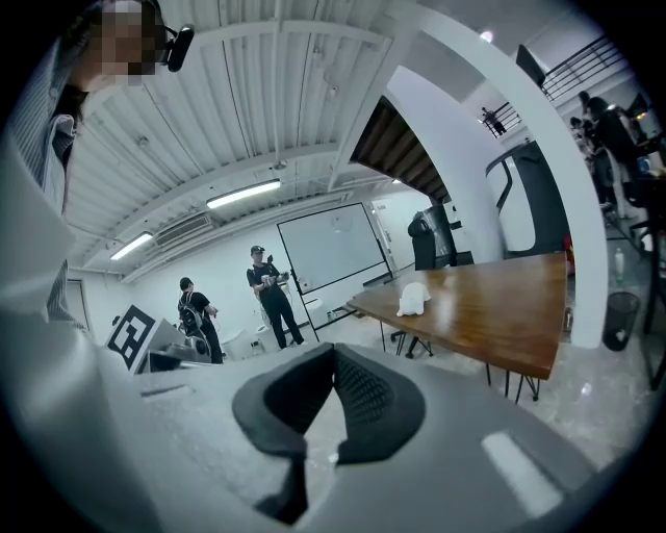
**the depth at the spot at <357, 238>? Give it in feet. Roughly is fine.**
7 feet

**the depth at the spot at <317, 138>? Give it in feet. Roughly is fine.**
7 feet

**the depth at the spot at <282, 137>? Give it in feet. Roughly is fine.**
6 feet

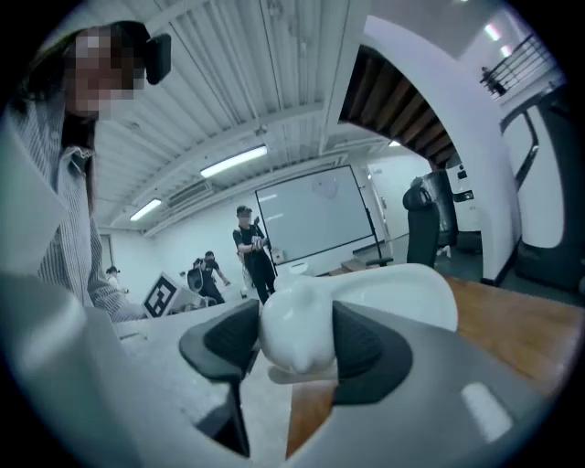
**the depth at the spot at <331, 127>? Give it in feet. Roughly is fine.**
7 feet

**the depth at the spot at <364, 236>? Give it in feet. Roughly is fine.**
5 feet

**the depth at the spot at <322, 237>? Give it in feet. Roughly is fine.**
5 feet

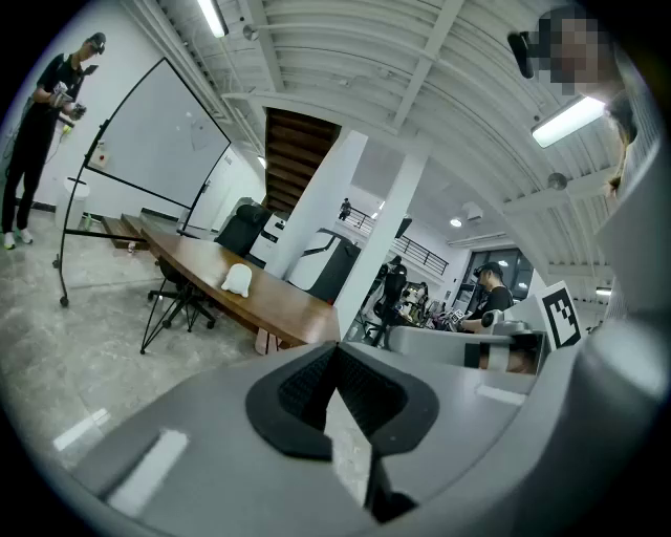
**the depth at the spot at <267, 214>? Give it in feet. Roughly is fine.**
8 feet

**the depth at the spot at <336, 132>? Give it in feet. Roughly is fine.**
6 feet

**the depth at the spot at <328, 134>? Give it in feet. Roughly is fine.**
7 feet

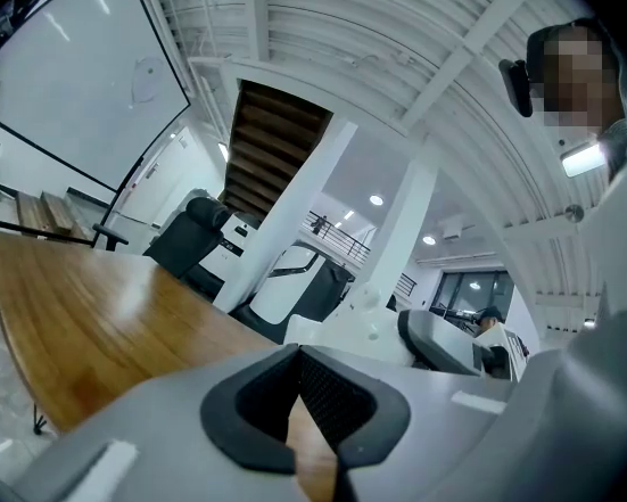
**the depth at the spot at <293, 246>? Give it in feet. Roughly is fine.**
5 feet

**the depth at the spot at <195, 186>? Give it in feet. Roughly is fine.**
12 feet

**the depth at the spot at <225, 225>? Give it in feet. Roughly is fine.**
6 feet

